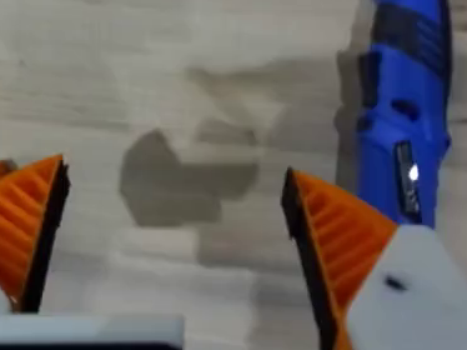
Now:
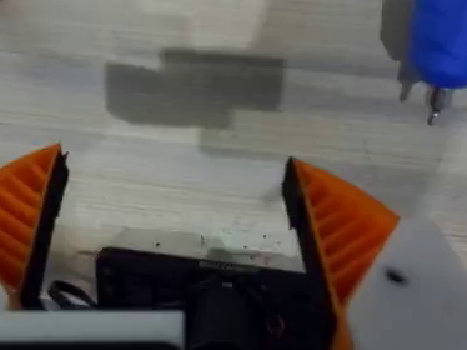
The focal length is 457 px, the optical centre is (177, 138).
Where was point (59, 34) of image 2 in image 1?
[79, 228]
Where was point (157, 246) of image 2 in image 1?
out of view
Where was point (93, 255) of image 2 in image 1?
out of view
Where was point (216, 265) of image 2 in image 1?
out of view
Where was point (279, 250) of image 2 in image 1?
out of view
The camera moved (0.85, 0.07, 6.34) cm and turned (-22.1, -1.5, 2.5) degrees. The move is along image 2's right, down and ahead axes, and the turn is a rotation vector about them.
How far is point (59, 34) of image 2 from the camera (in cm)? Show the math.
In image 1: (79, 228)
Lens distortion: small
Without the rotation = (79, 228) rotated by (22.1, 1.5, -2.5) degrees = (92, 53)
Shift in x = 92 - 59 = 33 px
Pixels from centre = 92 - 177 = -85 px
Depth = (focal length * move right - pixels from centre * move ahead) / shift = (457 * 0.85 - (-85) * 6.34) / 33 = (388.45 - (-538.9)) / 33 = 927.35 / 33 = 28.1 cm
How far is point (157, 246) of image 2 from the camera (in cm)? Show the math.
In image 1: out of view, so can't triangulate
Depth by eye: about 35.2 cm
